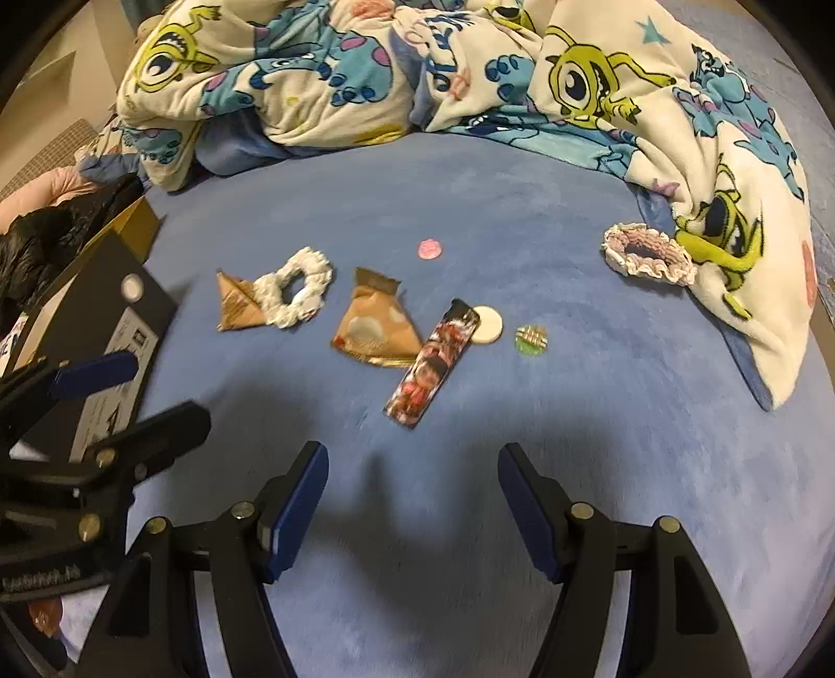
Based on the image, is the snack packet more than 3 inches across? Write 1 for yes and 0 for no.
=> 0
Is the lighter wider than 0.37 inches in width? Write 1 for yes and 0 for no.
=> 1
